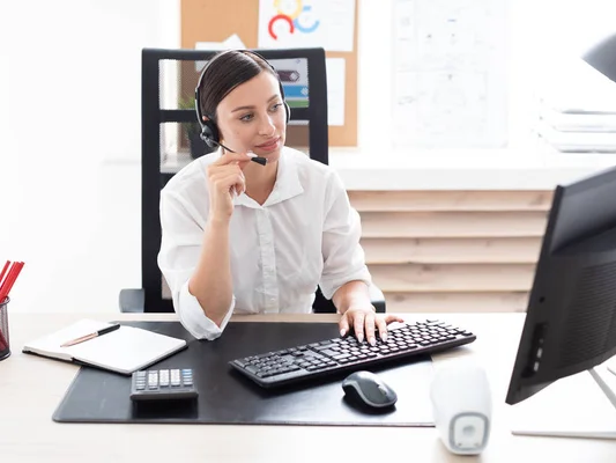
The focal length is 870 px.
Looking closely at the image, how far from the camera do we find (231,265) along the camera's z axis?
1772 mm

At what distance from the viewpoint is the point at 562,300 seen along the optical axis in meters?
1.02

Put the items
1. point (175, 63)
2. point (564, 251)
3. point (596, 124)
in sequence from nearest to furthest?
point (564, 251)
point (175, 63)
point (596, 124)

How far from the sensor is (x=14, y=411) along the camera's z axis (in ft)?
4.04

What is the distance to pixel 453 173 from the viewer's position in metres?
2.66

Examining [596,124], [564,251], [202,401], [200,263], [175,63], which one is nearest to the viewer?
[564,251]

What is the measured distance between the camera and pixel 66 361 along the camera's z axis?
142 centimetres

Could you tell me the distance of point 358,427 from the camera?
1.18 m

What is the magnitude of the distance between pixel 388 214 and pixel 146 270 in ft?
3.47

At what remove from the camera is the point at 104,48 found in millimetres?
2755

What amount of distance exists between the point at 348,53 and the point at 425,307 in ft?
2.85

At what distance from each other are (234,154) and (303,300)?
0.40 metres

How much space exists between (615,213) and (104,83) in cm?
203

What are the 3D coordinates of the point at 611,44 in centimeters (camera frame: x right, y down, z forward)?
(43, -27, 124)

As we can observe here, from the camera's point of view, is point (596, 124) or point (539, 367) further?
point (596, 124)

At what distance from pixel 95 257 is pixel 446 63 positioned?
134 centimetres

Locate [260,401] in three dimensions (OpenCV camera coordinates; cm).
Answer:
(-7, 24, 126)

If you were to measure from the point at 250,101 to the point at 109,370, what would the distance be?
0.57 meters

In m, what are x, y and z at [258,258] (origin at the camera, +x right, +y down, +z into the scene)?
(-0.10, 0.06, 1.80)

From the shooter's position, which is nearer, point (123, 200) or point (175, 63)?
point (175, 63)

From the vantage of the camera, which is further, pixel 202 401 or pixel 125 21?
pixel 125 21

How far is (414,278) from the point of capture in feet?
9.18

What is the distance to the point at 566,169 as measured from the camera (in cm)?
265
